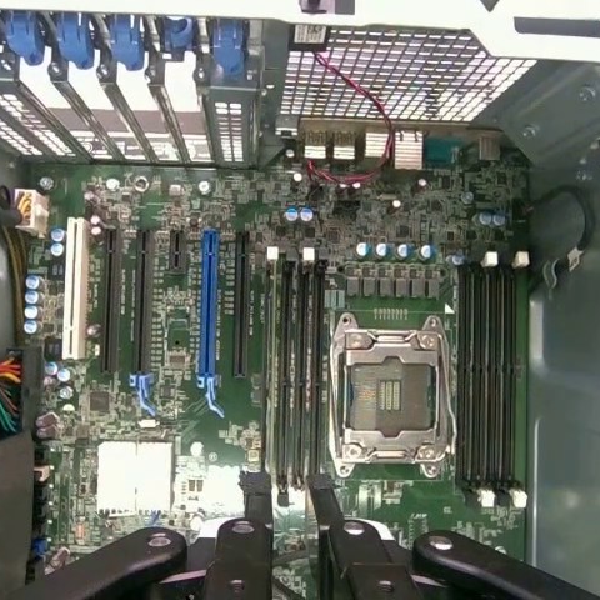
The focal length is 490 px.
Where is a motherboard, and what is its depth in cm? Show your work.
Location: (230, 321)
Edge pixels: (45, 366), (525, 357)
Size in pixels = sqrt((525 - 45)**2 + (366 - 357)**2) = 480 px
Actual size ~ 30.4 cm
Depth = focal length * actual size / size in pixels = 490 * 30.4 / 480 = 31.0 cm
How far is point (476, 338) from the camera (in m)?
0.315
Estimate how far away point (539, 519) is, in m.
0.304
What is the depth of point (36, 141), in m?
0.277
